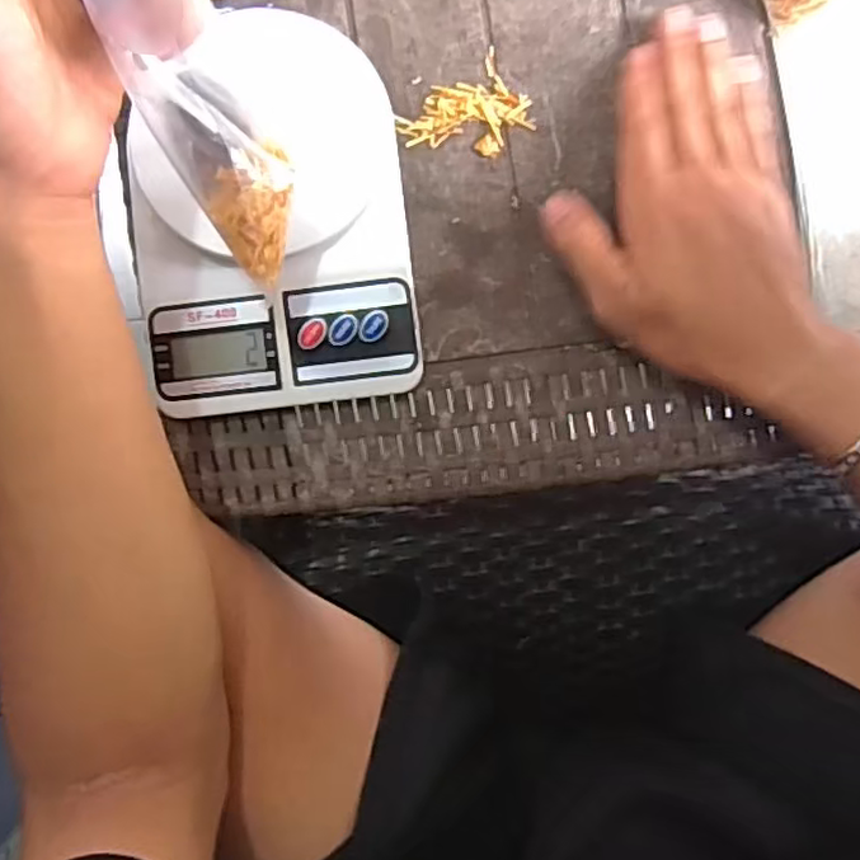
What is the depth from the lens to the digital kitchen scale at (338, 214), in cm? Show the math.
Opposite edges: (269, 7), (269, 411)
Physical span across the line of sight ~ 18.9 cm
Span in the image = 411 - 7 = 404 px
Focal length ~ 800 px
Depth = focal length * physical span / span in the image = 800 * 18.9 / 404 = 37.4 cm
